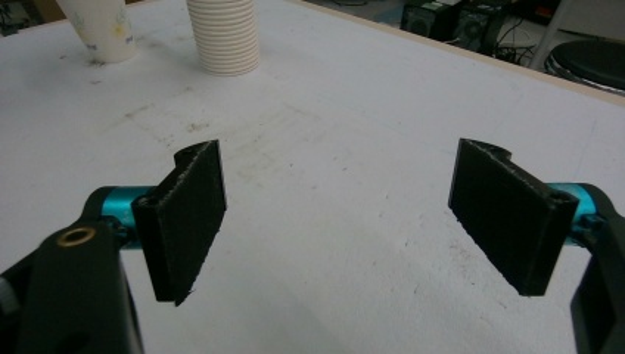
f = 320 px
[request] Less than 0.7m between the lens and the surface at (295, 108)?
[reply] yes
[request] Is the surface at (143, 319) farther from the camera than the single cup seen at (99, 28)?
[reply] no
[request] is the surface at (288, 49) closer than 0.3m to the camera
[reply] no
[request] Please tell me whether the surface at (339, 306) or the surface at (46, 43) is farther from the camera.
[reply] the surface at (46, 43)
